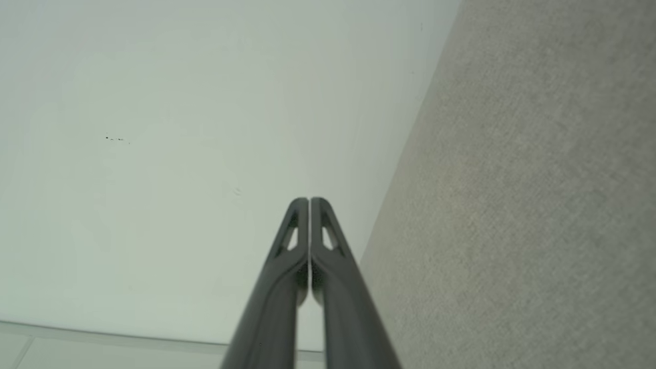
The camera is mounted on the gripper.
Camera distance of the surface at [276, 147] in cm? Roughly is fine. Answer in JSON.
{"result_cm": 62}

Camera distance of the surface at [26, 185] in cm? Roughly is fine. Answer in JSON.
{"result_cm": 61}

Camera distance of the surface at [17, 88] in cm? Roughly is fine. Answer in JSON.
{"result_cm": 52}

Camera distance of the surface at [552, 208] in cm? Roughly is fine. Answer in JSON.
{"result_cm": 17}

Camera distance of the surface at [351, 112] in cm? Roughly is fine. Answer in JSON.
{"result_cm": 59}

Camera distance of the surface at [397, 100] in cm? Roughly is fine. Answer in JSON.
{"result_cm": 58}

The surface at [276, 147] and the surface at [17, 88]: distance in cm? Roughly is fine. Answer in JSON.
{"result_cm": 47}

